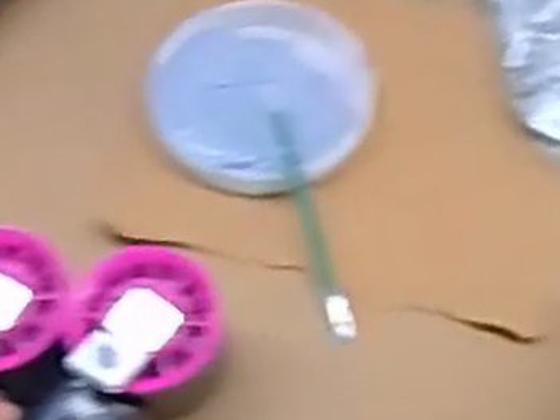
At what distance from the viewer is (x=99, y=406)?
0.432m

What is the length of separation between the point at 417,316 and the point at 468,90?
0.405 ft

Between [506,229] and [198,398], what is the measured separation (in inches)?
6.18

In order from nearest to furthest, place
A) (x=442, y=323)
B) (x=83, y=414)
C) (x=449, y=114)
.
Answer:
(x=83, y=414)
(x=442, y=323)
(x=449, y=114)

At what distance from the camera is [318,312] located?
0.492 meters

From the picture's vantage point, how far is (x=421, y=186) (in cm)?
52.7

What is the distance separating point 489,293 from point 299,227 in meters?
0.088

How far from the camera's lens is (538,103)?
520 mm

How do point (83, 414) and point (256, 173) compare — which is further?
point (256, 173)

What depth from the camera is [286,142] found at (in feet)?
1.673

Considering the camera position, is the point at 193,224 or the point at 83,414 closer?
the point at 83,414

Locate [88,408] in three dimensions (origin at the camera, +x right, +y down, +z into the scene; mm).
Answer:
(-71, 74, 431)

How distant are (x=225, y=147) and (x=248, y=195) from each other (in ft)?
0.080

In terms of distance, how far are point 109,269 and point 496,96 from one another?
210 millimetres

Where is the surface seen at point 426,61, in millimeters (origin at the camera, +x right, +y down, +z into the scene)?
(73, -73, 562)

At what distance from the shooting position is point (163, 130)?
1.725 feet

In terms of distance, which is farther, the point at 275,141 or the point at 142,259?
the point at 275,141

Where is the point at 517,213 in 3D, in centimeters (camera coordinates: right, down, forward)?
(10.7, 0.1, 51.2)

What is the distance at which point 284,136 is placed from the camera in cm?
51.1

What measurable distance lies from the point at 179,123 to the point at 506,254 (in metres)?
0.160

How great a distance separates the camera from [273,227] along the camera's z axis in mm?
510

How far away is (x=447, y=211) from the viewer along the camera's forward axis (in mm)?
518

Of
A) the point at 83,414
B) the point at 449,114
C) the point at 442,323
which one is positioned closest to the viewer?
the point at 83,414
